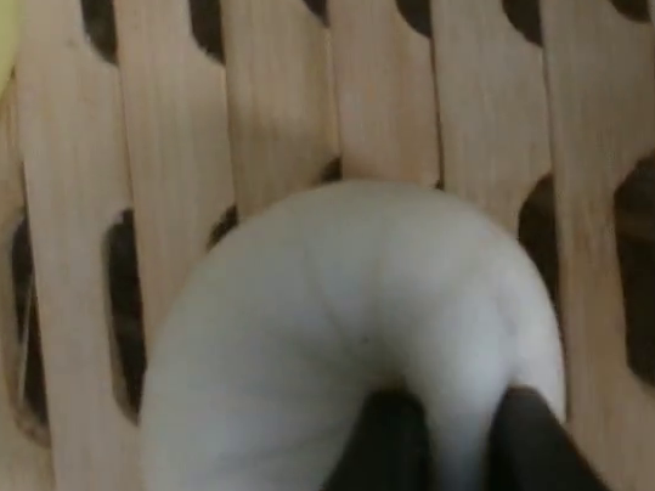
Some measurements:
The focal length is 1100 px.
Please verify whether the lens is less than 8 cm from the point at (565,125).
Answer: No.
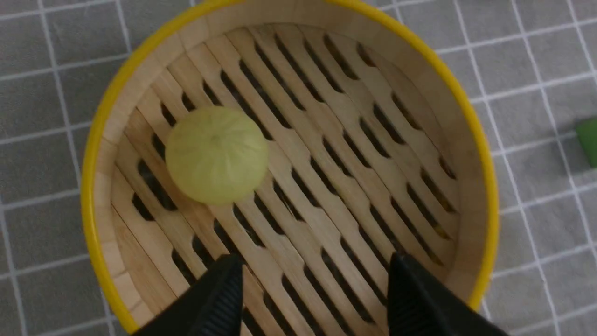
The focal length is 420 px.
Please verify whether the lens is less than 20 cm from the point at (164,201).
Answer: No.
